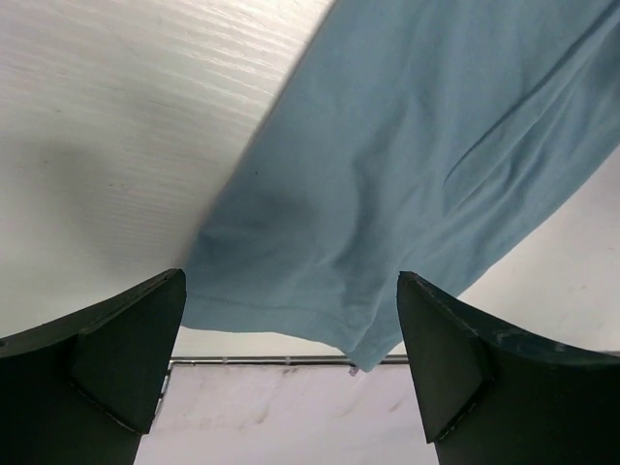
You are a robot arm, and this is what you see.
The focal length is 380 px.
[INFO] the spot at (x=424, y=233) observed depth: 27.2cm
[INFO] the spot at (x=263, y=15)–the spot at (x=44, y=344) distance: 14.6cm
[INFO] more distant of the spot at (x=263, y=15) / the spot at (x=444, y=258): the spot at (x=444, y=258)
